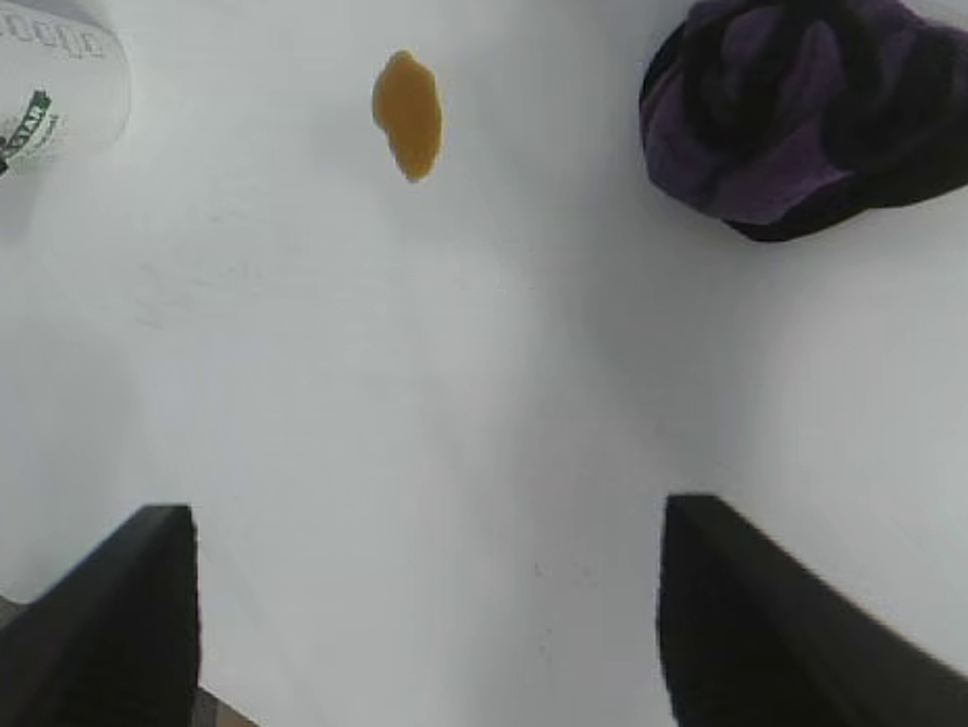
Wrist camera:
Query: From the camera's view, to catch the rag before it topples sideways into the stain, put the support on its right or left side?
A. left
B. right
Result: A
Query: If the rag gets towed away from the middle of the image, which side goes first, right or left?
A. left
B. right
Result: B
Query: If both were the same real size, which would look bigger in the photo: the rag or the stain?
A. the stain
B. the rag
Result: B
